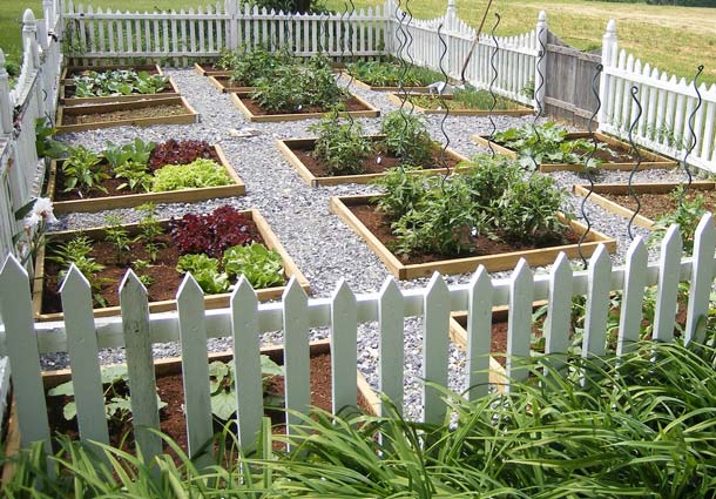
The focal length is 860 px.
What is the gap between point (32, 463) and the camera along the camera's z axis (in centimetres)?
294

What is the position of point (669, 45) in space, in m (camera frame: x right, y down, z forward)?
(7.84, -5.14, 21.56)

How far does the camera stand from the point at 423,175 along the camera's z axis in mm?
7266

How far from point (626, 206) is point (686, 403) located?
4722mm

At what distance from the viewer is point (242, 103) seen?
11820 millimetres

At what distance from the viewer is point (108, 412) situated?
370 cm

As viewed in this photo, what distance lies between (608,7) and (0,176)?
104ft

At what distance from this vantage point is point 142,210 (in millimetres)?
6848

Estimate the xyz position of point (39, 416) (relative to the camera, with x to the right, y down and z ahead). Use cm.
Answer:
(-114, 60, 307)

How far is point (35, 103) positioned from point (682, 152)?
6.70m

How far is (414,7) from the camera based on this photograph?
3078 cm

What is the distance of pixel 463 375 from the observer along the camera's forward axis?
177 inches

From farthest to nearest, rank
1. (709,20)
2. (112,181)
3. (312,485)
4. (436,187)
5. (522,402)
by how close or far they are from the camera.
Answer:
1. (709,20)
2. (112,181)
3. (436,187)
4. (522,402)
5. (312,485)

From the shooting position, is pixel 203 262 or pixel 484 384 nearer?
pixel 484 384

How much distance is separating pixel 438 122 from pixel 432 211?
4.96 meters

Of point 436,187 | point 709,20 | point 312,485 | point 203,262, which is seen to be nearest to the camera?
point 312,485

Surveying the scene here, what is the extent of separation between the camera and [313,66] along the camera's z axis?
1249cm

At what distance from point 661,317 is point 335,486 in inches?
72.6

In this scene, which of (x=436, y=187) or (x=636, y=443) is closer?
(x=636, y=443)

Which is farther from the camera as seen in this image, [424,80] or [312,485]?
[424,80]

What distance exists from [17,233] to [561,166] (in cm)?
553

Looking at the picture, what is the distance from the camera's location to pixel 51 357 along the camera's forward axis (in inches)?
187

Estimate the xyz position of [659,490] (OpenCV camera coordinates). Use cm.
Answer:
(103, 82, 293)
